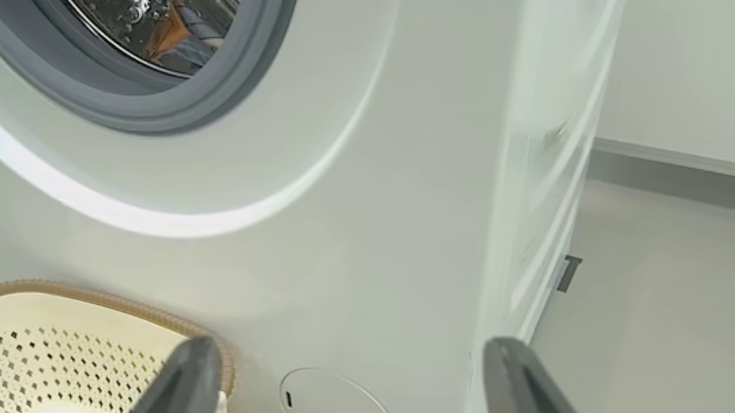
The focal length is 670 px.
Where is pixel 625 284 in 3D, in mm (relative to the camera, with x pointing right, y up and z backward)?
(297, -91, -795)

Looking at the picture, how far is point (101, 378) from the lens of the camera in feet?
1.904

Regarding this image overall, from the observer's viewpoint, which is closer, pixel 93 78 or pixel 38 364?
pixel 93 78

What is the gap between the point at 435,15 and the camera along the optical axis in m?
0.325

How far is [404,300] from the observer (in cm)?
41.6

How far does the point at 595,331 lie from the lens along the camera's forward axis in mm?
722

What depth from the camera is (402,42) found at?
13.28 inches

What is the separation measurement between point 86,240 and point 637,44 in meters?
0.700

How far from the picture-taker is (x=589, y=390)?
2.134 ft

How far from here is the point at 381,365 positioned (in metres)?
0.455

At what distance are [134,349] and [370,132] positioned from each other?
0.310 m

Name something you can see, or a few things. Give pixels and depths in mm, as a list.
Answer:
- clothes (177, 30): 578 mm

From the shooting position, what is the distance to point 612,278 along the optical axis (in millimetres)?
804

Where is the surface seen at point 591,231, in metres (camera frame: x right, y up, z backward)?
(0.284, -0.033, -0.885)

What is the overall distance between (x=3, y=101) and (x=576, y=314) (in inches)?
23.28

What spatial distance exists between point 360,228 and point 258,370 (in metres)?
0.180

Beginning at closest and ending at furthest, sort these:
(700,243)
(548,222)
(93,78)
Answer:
(93,78), (548,222), (700,243)

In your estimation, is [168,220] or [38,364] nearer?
[168,220]
